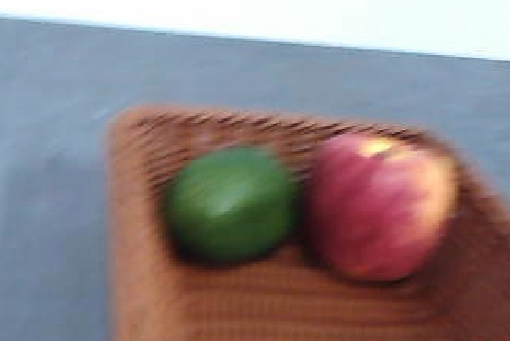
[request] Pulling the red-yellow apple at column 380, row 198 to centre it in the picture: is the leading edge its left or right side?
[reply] Left.
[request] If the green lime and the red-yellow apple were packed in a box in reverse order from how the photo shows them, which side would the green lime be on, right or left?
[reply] Right.
